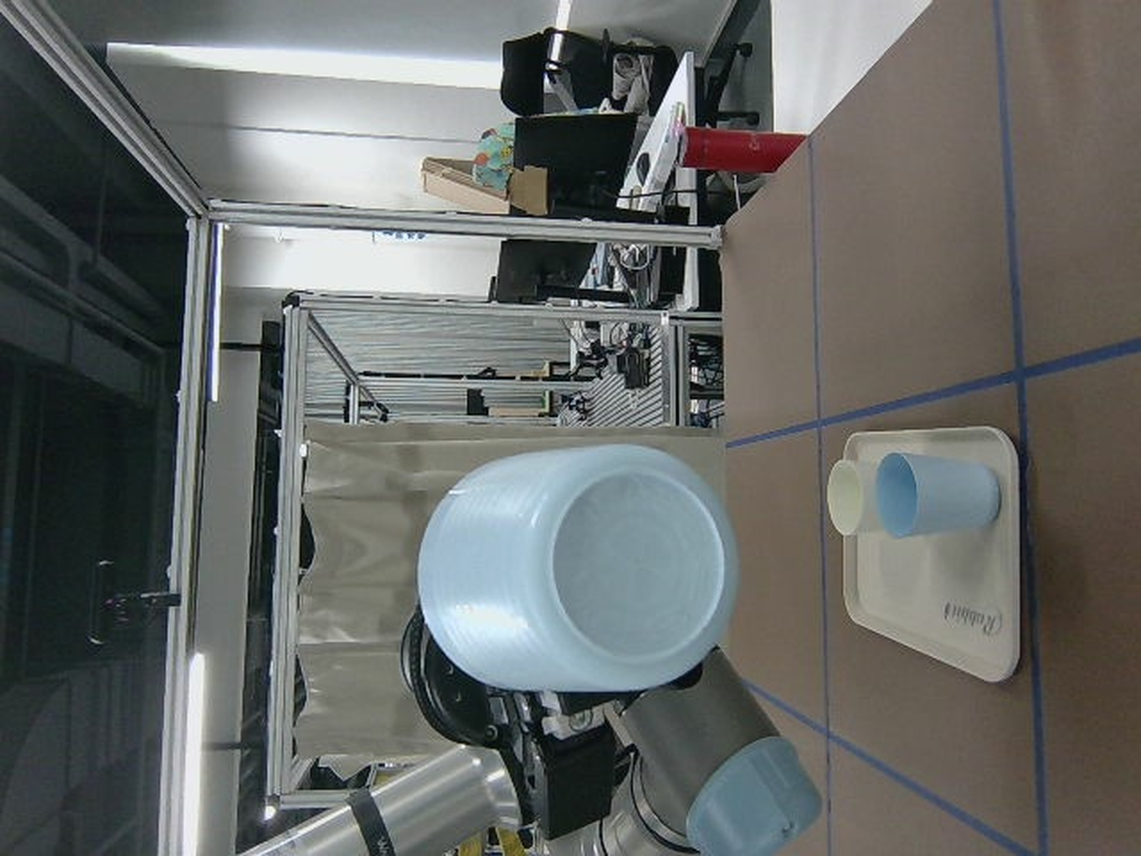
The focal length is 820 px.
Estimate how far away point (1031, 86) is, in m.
0.685
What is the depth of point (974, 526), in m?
0.720
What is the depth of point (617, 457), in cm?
23.3
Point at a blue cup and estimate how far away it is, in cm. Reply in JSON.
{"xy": [929, 494], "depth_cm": 69.5}
